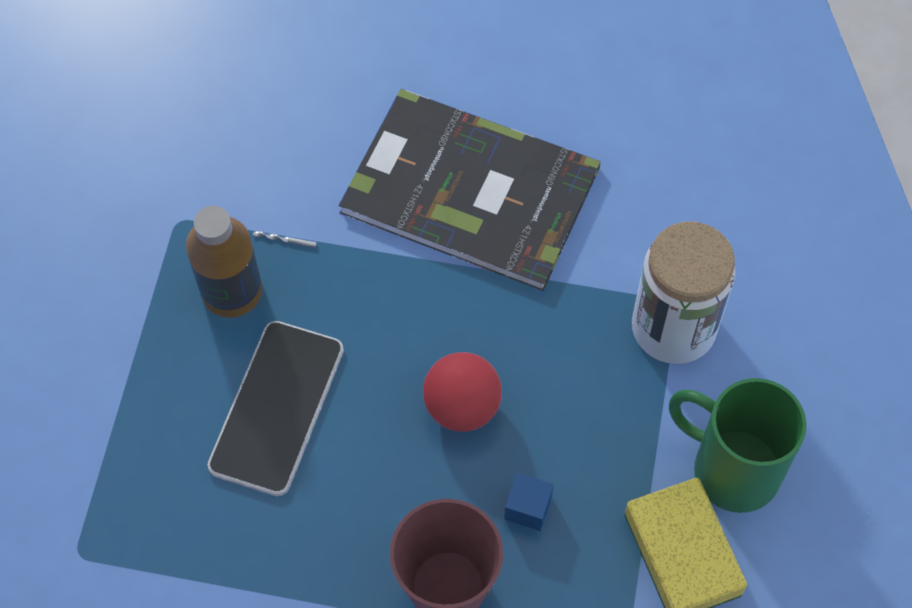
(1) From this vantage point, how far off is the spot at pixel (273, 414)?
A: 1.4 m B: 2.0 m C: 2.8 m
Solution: A
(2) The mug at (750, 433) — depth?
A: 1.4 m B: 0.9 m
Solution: A
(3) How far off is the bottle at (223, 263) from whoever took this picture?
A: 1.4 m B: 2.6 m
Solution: A
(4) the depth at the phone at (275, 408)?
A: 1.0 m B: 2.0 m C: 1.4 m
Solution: C
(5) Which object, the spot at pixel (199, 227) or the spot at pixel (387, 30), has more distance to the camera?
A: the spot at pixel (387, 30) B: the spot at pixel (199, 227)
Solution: A
